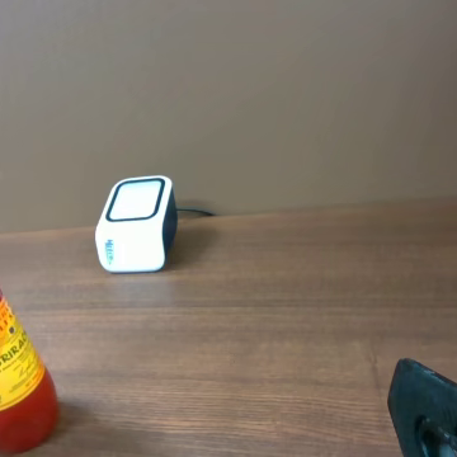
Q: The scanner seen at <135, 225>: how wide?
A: 10.1 cm
